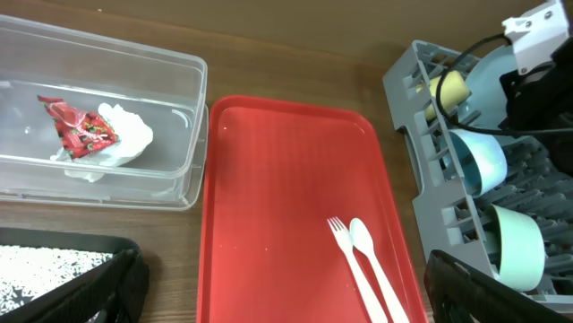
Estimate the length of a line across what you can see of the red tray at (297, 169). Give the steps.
Real size ≈ 29.6 cm
Edge pixels: (204, 209), (396, 209)
Apparent size = 396 − 204 = 192 px
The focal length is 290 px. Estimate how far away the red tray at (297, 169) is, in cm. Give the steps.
Depth = focal length × real size ÷ apparent size = 290 × 29.6 ÷ 192 = 44.7 cm
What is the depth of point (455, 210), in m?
0.422
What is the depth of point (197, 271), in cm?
35.0
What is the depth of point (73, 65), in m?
0.401
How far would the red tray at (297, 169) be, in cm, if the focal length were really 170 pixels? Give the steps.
Depth = focal length × real size ÷ apparent size = 170 × 29.6 ÷ 192 = 26.2 cm
